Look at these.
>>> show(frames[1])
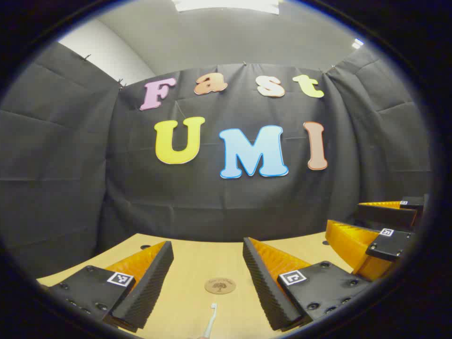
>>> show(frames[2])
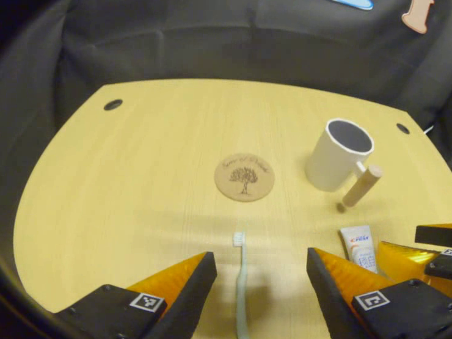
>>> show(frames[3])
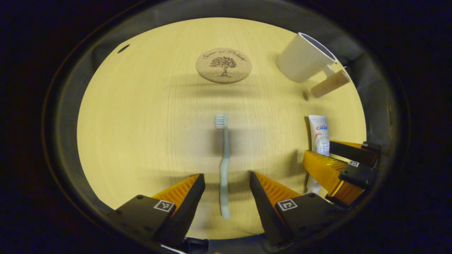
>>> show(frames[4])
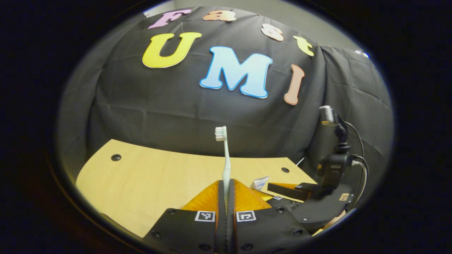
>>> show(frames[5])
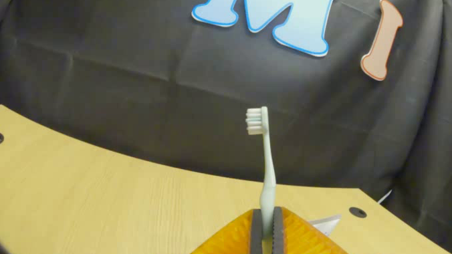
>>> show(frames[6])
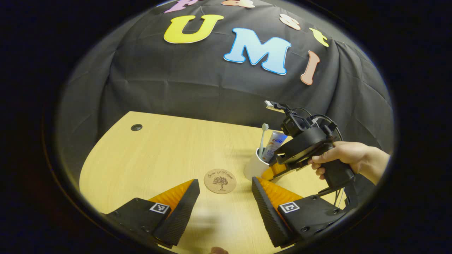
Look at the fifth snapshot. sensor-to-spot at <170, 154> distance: 65.3 cm
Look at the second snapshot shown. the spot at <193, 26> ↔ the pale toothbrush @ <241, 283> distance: 81.7 cm
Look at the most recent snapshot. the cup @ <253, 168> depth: 33.0 cm
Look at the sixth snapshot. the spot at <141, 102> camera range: 62.8 cm
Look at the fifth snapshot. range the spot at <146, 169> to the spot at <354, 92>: 71.5 cm
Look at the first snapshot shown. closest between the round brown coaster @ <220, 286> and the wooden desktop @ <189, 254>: the round brown coaster
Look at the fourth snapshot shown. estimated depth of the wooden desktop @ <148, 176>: 35.1 cm
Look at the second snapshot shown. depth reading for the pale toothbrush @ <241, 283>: 21.0 cm
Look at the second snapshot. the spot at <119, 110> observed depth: 49.8 cm
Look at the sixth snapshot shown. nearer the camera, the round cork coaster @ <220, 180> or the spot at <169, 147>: the round cork coaster @ <220, 180>
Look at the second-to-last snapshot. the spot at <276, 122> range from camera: 65.6 cm
